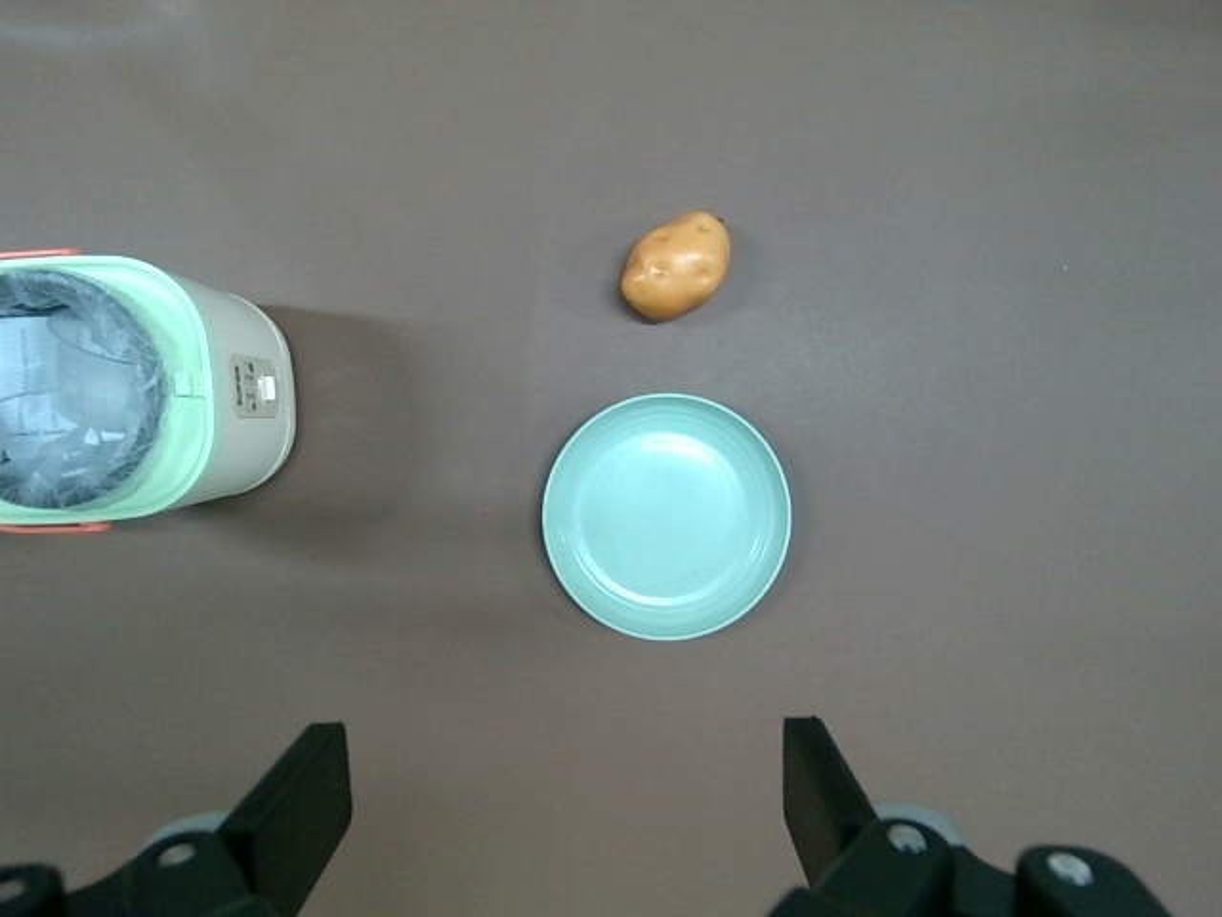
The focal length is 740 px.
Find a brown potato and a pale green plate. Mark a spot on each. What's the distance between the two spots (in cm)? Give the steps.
Brown potato: pixel (676, 266), depth ~ 54.7 cm
Pale green plate: pixel (669, 514), depth ~ 60.4 cm
Offset across the image ~ 18.9 cm
Depth offset = 60.4 - 54.7 = 5.7 cm
Total distance = sqrt(offset across the image**2 + depth offset**2) = sqrt(18.9**2 + 5.7**2) = 19.7 cm
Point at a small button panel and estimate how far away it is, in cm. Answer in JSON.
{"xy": [254, 390], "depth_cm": 51.0}
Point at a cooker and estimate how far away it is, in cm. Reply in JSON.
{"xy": [146, 394], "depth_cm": 42.8}
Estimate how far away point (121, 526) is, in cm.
61.4
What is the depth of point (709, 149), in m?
0.594
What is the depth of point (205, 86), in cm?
59.3
